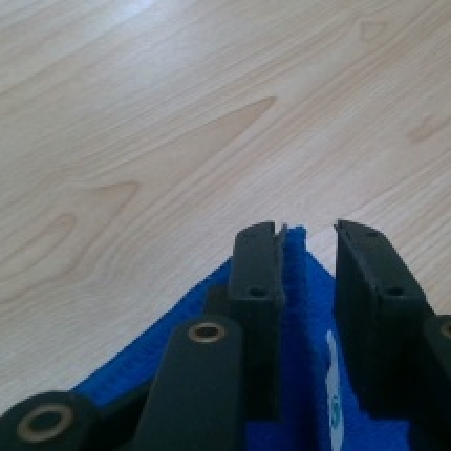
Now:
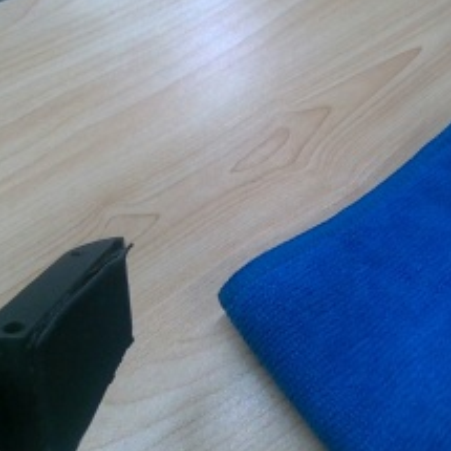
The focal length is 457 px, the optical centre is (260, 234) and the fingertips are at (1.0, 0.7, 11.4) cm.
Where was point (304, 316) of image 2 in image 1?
out of view
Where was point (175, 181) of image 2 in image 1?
out of view
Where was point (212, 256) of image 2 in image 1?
out of view
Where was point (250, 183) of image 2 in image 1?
[2, 304]
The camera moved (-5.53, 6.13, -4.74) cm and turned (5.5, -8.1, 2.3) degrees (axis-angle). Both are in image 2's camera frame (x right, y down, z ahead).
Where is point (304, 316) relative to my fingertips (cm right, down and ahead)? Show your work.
In image 1: out of view, so can't triangulate
Estimated depth ≈ 15.2 cm
Right of the camera = (x − centre x) × depth ÷ focal length = (304 − 260) × 15.2 ÷ 457 = 1.5 cm
Down from the camera = (y − centre y) × depth ÷ focal length = (316 − 234) × 15.2 ÷ 457 = 2.7 cm
Offset = (right, down, depth) − fingertips = (1.5, 2.7, 15.2) − (1.0, 0.7, 11.4) = (0.5, 2.0, 3.8) cm
Between the fingers? no
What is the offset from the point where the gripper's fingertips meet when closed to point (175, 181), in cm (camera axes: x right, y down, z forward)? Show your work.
In image 1: out of view, so can't triangulate
Estimated depth ≈ 19.8 cm
Right of the camera = (x − centre x) × depth ÷ focal length = (175 − 260) × 19.8 ÷ 457 = -3.7 cm
Down from the camera = (y − centre y) × depth ÷ focal length = (181 − 234) × 19.8 ÷ 457 = -2.3 cm
Offset = (right, down, depth) − fingertips = (-3.7, -2.3, 19.8) − (1.0, 0.7, 11.4) = (-4.7, -3.0, 8.4) cm
Between the fingers? no
